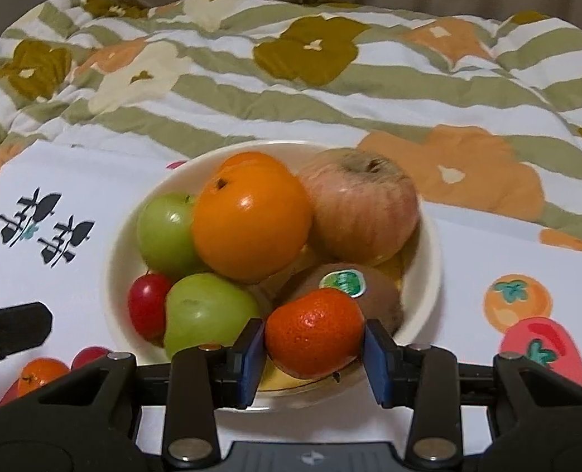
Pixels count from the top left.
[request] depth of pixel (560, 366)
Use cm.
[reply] 19.6 cm.
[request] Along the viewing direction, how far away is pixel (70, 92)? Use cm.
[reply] 87.4 cm.
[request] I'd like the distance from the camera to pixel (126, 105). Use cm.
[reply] 80.9 cm.
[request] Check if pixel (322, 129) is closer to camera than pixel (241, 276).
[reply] No.
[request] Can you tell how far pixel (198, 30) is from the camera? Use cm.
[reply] 107.6 cm.
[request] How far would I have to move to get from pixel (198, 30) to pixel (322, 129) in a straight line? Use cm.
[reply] 66.5 cm.
